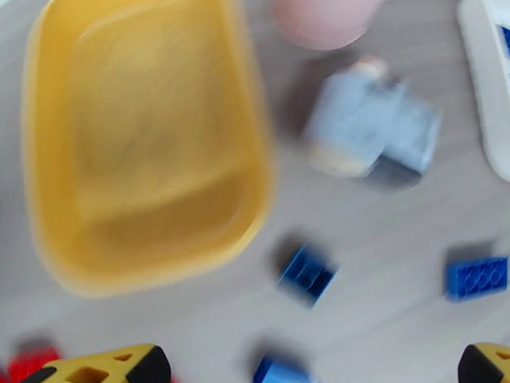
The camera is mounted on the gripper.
Q1. which way must the small blue brick located at (470, 280) travel sideways to end up centred in the photo?
A1. Left.

Q2. On the screen, to get to the yellow tub located at (148, 175), which vertical direction does the small blue brick located at (470, 280) need to take?
A2. Up.

Q3. Along the image's horizontal axis, which side of the jaws does the yellow tub located at (148, 175) fall on?
A3. Left.

Q4. fingertips short of the yellow tub located at (148, 175) after moving the gripper 23 cm forward?
A4. No.

